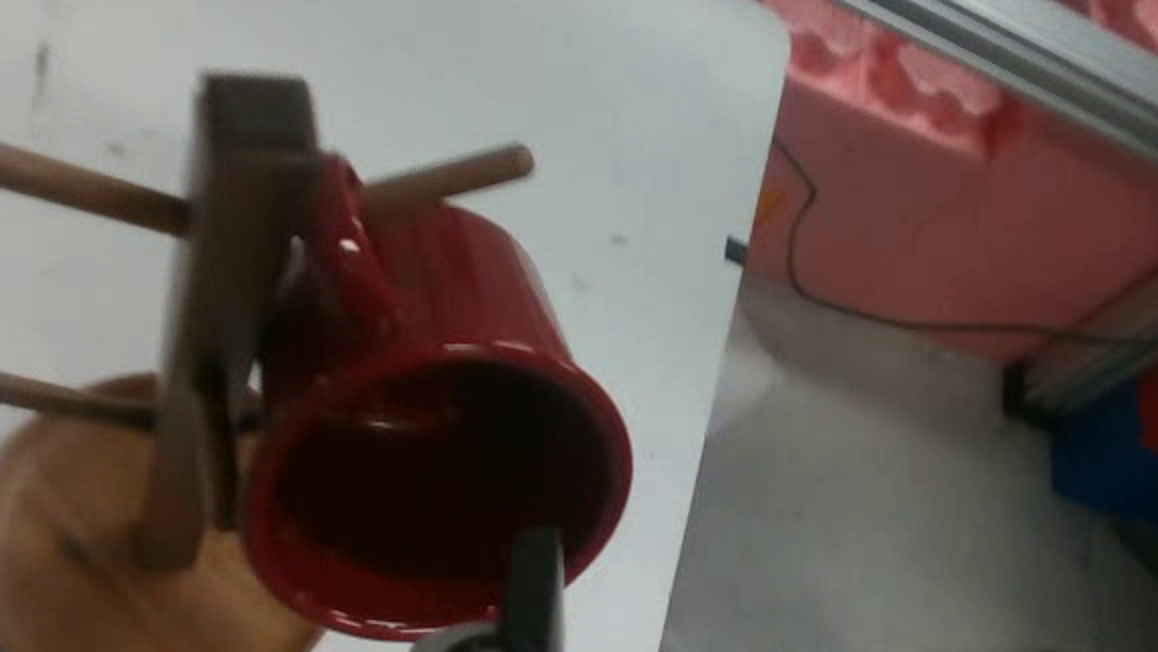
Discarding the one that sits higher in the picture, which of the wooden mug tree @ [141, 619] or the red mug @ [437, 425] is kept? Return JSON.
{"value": "the wooden mug tree"}
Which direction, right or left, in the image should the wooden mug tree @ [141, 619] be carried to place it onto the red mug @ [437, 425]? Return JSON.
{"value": "right"}
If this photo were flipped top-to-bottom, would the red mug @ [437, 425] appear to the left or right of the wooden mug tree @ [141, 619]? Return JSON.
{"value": "right"}
